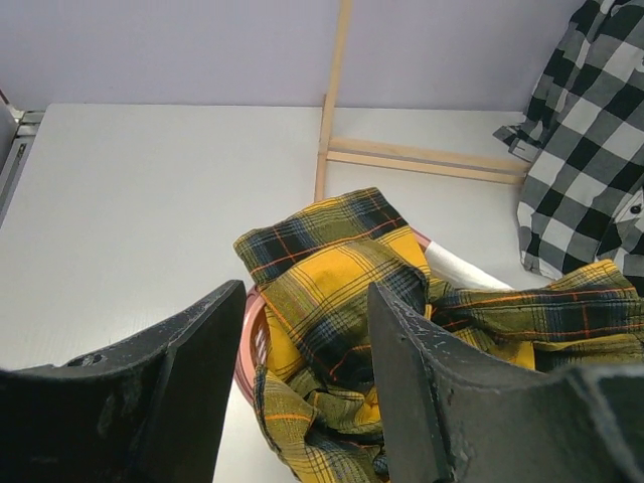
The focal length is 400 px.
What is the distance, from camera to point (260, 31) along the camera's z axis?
0.579 meters

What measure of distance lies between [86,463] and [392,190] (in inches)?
22.94

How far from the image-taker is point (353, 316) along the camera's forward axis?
27.6 cm

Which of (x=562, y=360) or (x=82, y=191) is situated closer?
(x=562, y=360)

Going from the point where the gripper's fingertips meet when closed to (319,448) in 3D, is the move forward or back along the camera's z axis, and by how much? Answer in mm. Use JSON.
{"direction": "forward", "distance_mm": 74}

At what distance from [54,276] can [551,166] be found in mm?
683

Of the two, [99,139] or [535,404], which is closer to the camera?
[535,404]

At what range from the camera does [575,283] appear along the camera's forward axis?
30.0cm

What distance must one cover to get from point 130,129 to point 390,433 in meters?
0.647

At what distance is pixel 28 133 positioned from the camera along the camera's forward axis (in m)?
0.612

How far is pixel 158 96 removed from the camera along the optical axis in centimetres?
64.9

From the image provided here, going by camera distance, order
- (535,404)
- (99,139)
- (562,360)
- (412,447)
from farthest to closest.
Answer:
(99,139), (562,360), (412,447), (535,404)

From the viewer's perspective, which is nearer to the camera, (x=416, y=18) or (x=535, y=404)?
(x=535, y=404)

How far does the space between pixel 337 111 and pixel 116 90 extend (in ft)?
1.205

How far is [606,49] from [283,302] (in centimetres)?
54.1

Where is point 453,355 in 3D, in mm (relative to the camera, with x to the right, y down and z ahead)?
(28, 23, 82)

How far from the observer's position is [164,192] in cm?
55.8

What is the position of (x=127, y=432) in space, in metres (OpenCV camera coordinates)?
(-0.031, 0.030, 0.063)

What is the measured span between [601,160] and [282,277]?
1.729 ft

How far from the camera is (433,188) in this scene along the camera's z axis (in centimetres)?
62.2

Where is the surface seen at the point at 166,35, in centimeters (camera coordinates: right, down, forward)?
(-22.4, -30.2, 56.6)

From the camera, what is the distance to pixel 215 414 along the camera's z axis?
113mm

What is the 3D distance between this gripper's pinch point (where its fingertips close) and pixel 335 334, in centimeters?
13.6

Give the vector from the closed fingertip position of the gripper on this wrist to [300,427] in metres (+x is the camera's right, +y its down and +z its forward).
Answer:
(-0.013, 0.088, 0.080)

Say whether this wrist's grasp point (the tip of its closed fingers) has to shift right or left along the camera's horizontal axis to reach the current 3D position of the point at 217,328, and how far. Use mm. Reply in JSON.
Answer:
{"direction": "left", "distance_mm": 31}

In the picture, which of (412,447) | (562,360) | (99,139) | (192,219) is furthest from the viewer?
(99,139)

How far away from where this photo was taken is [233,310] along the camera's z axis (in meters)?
0.133
